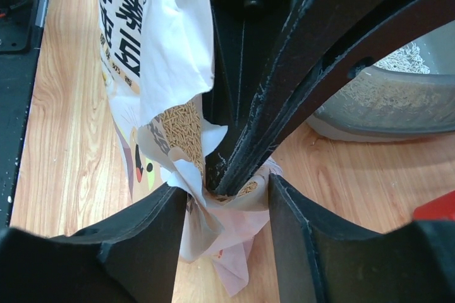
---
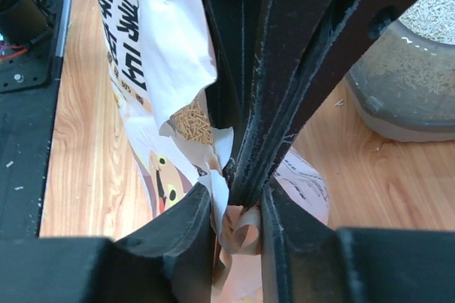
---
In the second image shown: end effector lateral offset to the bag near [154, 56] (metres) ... left: 0.023
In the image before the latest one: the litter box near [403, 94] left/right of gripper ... right
